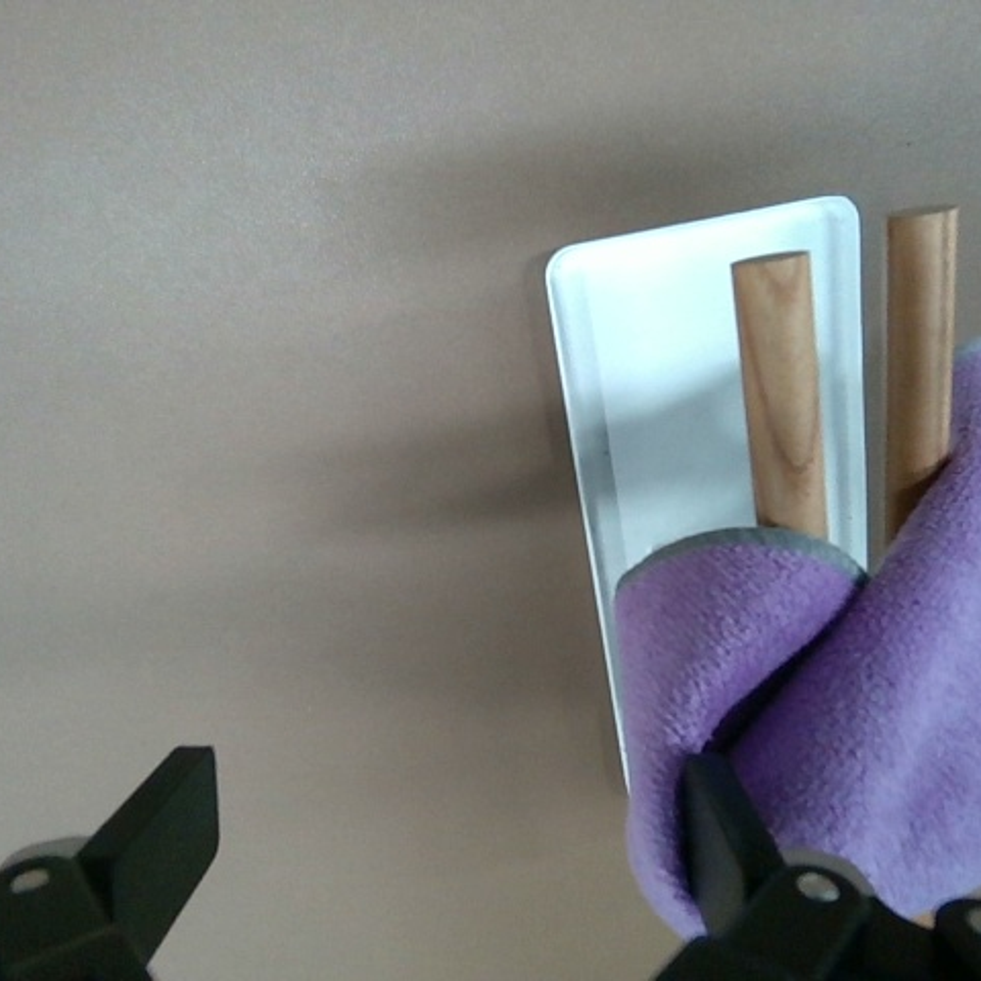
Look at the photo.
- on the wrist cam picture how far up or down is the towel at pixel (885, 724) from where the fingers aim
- up 1.9 centimeters
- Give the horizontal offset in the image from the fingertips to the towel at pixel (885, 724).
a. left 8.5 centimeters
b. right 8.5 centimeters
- b
